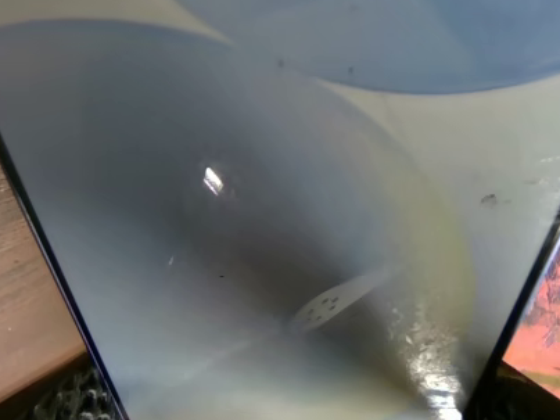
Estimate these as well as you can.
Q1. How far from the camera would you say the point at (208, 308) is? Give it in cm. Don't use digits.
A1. seven centimetres

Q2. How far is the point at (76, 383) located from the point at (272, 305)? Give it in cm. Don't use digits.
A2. four centimetres

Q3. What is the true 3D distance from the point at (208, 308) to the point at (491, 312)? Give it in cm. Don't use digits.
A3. four centimetres

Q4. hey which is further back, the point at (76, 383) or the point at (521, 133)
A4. the point at (76, 383)

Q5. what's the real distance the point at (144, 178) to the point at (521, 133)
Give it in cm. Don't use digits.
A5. five centimetres

